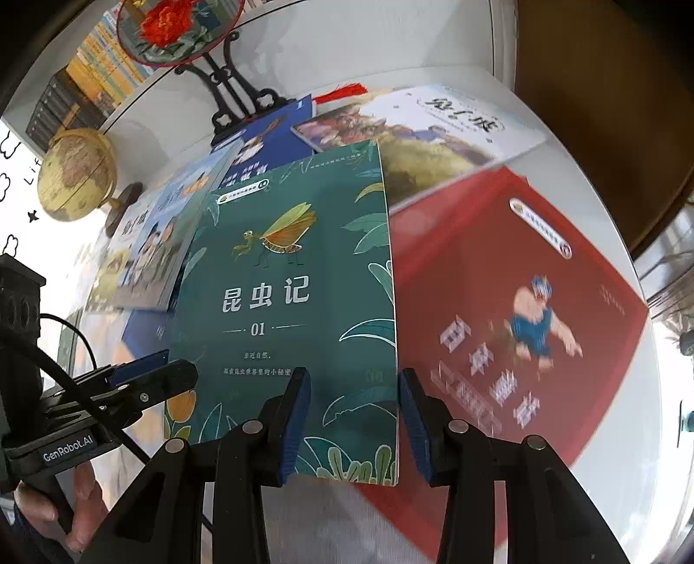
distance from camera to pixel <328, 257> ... 15.0 cm.
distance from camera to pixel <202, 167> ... 26.7 cm.
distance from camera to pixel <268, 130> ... 25.4 cm.
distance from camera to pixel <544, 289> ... 12.8 cm.
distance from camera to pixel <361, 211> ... 15.5 cm.
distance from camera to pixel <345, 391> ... 12.3 cm.
